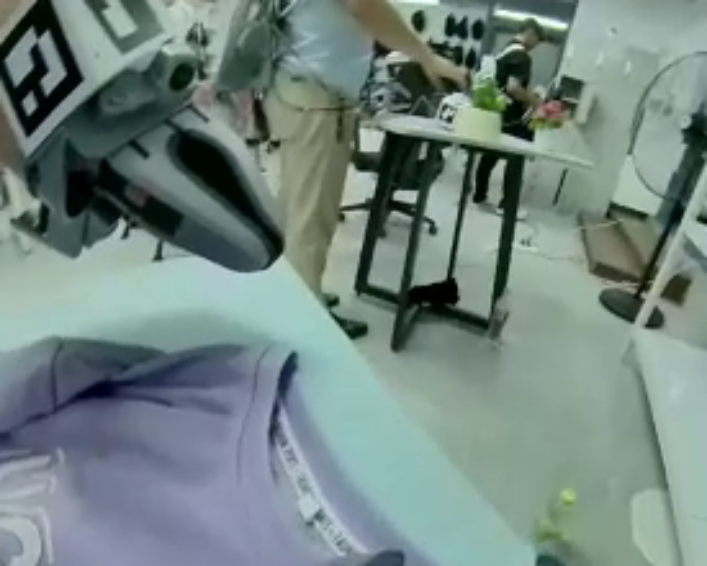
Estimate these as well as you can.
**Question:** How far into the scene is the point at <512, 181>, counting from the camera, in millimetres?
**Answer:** 1252 millimetres, roughly.

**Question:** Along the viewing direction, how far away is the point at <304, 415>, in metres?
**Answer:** The depth is 0.215 metres.

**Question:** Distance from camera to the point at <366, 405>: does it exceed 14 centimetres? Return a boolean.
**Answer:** True

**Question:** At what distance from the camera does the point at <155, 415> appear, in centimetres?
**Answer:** Maybe 19.8 centimetres.

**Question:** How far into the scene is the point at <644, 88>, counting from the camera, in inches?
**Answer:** I'd say 117.7 inches.

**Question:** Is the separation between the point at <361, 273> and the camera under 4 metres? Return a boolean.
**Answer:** True

